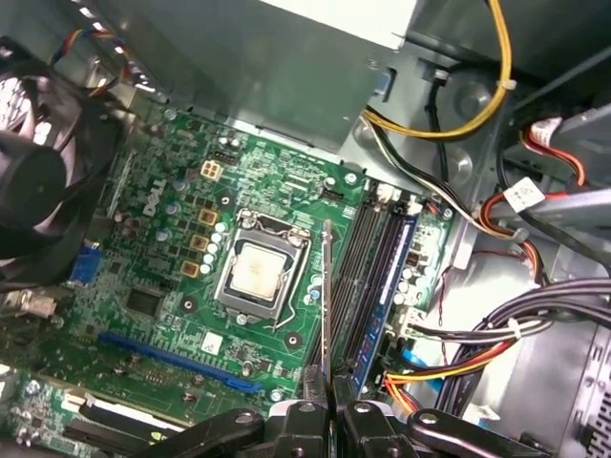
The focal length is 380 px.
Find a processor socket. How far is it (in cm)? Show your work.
Location: (262, 272)
Opposite edges: (248, 316), (277, 220)
Size in the image = √((277 - 248)² + (316 - 220)²) = 100 px
Actual size ≈ 6.9 cm
Depth = focal length × actual size / size in the image = 380 × 6.9 / 100 = 26.2 cm
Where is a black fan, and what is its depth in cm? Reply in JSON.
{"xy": [60, 134], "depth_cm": 17.4}
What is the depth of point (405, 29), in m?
0.123
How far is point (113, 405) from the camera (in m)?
0.185
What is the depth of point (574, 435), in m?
0.285
